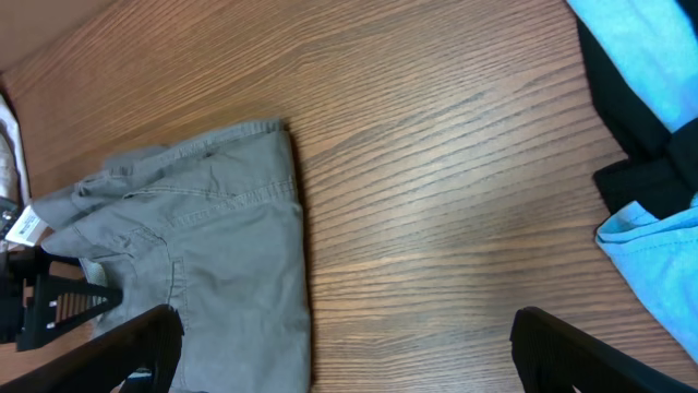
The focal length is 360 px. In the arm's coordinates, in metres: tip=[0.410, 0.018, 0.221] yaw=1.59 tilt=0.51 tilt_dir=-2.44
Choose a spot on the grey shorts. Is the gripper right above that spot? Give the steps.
Grey shorts: at (180, 223)
Going straight down, the gripper lands at: (433, 225)
Error right in the picture ≈ -0.257 m
Error up in the picture ≈ -0.007 m
Picture right, in the arm's axes = (cos(yaw), sin(yaw)) = (cos(1.59), sin(1.59)) = (-0.019, 1.000)
Picture up, in the arm's axes = (-sin(yaw), cos(yaw)) = (-1.000, -0.019)
Move = error right · picture right + error up · picture up = -0.257 · (-0.019, 1.000) + (-0.007) · (-1.000, -0.019) = (0.012, -0.257) m
Target = tip + move = (0.410, 0.018) + (0.012, -0.257) = (0.422, -0.239) m
Distance to move = √(0.012² + (-0.257)²) = 0.257 m
Lined up (within 0.02 m)? 0.257 ≥ 0.02, so no
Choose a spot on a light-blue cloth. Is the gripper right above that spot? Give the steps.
Light-blue cloth: at (640, 28)
Going straight down, the gripper lands at: (433, 225)
Error right in the picture ≈ 0.141 m
Error up in the picture ≈ 0.147 m
Picture right, in the arm's axes = (cos(yaw), sin(yaw)) = (cos(1.59), sin(1.59)) = (-0.019, 1.000)
Picture up, in the arm's axes = (-sin(yaw), cos(yaw)) = (-1.000, -0.019)
Move = error right · picture right + error up · picture up = 0.141 · (-0.019, 1.000) + 0.147 · (-1.000, -0.019) = (-0.150, 0.138) m
Target = tip + move = (0.410, 0.018) + (-0.150, 0.138) = (0.260, 0.156) m
Distance to move = √((-0.150)² + 0.138²) = 0.204 m
Lined up (within 0.02 m)? 0.204 ≥ 0.02, so no
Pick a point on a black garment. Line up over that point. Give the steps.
Black garment: at (652, 179)
Going straight down, the gripper lands at: (433, 225)
Error right in the picture ≈ 0.144 m
Error up in the picture ≈ 0.042 m
Picture right, in the arm's axes = (cos(yaw), sin(yaw)) = (cos(1.59), sin(1.59)) = (-0.019, 1.000)
Picture up, in the arm's axes = (-sin(yaw), cos(yaw)) = (-1.000, -0.019)
Move = error right · picture right + error up · picture up = 0.144 · (-0.019, 1.000) + 0.042 · (-1.000, -0.019) = (-0.045, 0.143) m
Target = tip + move = (0.410, 0.018) + (-0.045, 0.143) = (0.365, 0.161) m
Distance to move = √((-0.045)² + 0.143²) = 0.150 m
Lined up to begin with (within 0.02 m)? 0.150 ≥ 0.02, so no
